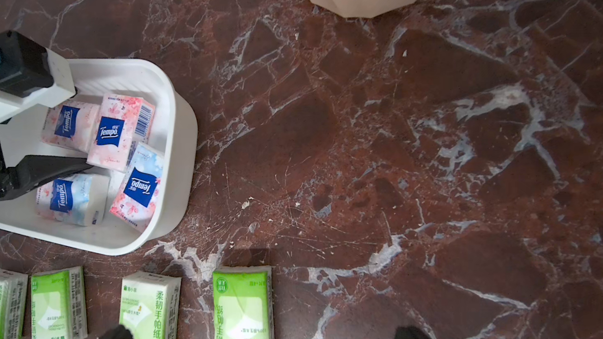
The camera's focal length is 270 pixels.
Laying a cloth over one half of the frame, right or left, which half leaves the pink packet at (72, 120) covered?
Left
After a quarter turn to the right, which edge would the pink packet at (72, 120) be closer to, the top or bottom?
Top
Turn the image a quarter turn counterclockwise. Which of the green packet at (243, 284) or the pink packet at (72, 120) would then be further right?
The green packet
